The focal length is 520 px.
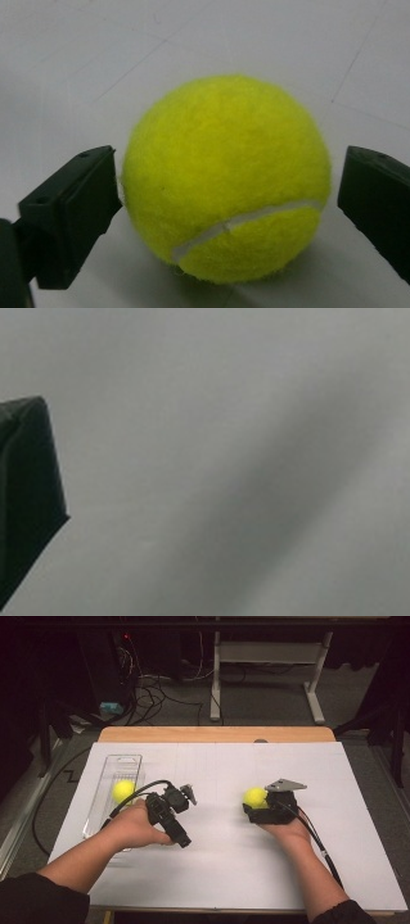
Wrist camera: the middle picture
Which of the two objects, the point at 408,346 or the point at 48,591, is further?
the point at 48,591

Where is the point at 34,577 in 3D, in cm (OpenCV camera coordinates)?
(-5.4, 3.7, 18.0)

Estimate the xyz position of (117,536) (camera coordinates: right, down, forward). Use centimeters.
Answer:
(-2.7, 2.4, 17.3)

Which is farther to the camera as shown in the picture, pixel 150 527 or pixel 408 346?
pixel 150 527

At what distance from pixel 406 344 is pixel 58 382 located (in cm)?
10.7

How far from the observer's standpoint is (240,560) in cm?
17.0

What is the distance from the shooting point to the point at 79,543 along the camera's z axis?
0.574 ft

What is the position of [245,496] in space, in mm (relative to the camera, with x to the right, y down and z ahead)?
(13, 11, 165)

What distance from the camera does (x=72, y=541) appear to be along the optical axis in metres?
0.175

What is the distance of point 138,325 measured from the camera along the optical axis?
6.21 inches

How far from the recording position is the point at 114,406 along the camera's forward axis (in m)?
0.164

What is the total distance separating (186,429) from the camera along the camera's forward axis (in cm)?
16.3

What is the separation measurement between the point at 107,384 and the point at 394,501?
97 millimetres

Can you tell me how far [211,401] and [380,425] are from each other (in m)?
0.053

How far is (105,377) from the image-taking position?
162 millimetres

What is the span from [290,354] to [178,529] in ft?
0.217

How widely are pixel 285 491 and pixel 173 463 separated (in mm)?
36

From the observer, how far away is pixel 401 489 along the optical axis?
0.158m

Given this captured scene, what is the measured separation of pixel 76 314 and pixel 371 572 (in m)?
0.122

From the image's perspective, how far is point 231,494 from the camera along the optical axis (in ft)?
0.542

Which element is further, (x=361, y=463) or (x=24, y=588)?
(x=24, y=588)
